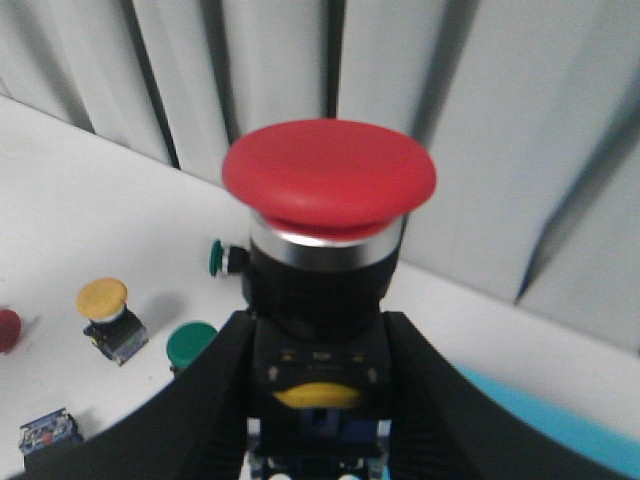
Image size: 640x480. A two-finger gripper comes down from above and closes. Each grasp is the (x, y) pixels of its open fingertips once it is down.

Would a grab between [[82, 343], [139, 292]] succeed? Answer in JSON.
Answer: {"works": true}

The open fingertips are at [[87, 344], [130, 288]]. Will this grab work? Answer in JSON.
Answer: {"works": true}

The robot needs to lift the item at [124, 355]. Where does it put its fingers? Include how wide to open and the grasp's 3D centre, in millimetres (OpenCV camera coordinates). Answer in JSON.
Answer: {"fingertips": [[71, 332], [145, 298]], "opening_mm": 59, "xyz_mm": [-167, 70, 399]}

